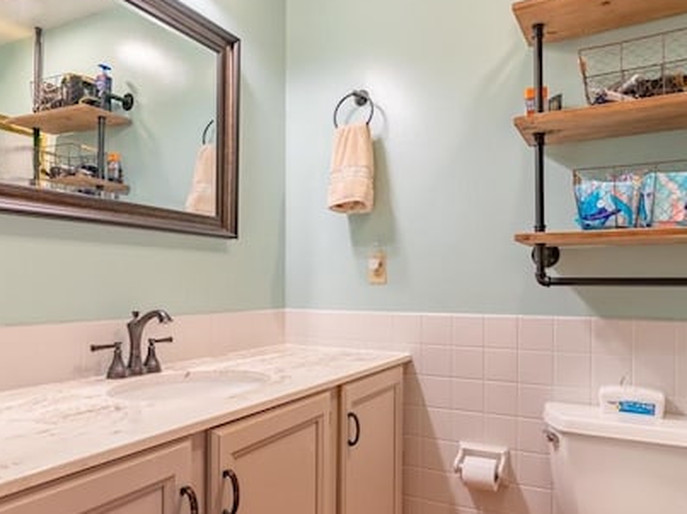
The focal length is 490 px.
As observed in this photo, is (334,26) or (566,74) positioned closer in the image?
(566,74)

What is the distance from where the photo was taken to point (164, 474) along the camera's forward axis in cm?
88

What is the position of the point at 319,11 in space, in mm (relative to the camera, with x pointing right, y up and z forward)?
(-93, 1036, 2143)

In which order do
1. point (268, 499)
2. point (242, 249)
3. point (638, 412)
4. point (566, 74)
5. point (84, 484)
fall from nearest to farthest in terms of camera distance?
point (84, 484) < point (268, 499) < point (638, 412) < point (566, 74) < point (242, 249)

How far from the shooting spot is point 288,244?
7.07 feet

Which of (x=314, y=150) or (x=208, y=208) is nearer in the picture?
(x=208, y=208)

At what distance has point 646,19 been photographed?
1.49m

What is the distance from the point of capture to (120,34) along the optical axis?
4.95 feet

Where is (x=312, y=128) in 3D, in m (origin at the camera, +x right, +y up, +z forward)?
(-0.12, 0.54, 2.12)

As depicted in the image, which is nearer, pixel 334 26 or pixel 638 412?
pixel 638 412

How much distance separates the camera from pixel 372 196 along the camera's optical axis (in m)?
1.90

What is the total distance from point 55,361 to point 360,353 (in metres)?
0.99

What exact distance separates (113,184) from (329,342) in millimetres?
981

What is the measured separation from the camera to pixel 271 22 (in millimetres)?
2143

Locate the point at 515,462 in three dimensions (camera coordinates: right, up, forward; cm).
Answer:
(59, -70, 160)

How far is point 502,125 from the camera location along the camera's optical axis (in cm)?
173

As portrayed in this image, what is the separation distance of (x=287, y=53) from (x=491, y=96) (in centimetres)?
95

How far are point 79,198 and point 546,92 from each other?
1.42m

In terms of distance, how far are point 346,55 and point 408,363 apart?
1.27 metres

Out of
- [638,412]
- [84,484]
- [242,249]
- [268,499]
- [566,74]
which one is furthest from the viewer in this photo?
[242,249]

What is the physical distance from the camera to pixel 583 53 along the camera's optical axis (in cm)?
159

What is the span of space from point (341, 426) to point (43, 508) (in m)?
0.82

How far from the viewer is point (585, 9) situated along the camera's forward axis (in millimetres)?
1444
